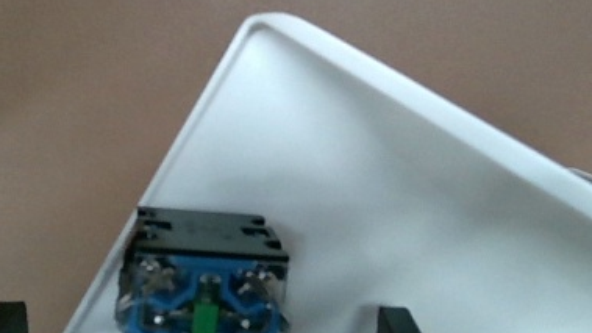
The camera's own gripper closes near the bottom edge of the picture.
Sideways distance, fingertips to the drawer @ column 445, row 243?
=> 7.6 cm to the right
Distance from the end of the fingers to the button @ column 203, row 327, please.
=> About 0.7 cm
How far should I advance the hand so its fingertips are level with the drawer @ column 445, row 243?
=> About 3.5 cm
